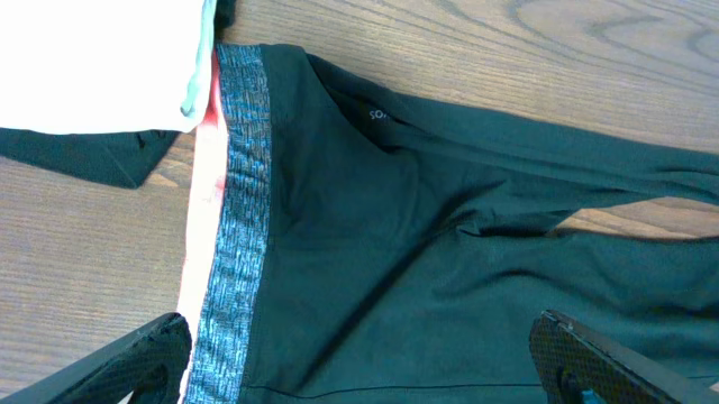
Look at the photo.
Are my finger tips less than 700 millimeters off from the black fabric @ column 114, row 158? Yes.
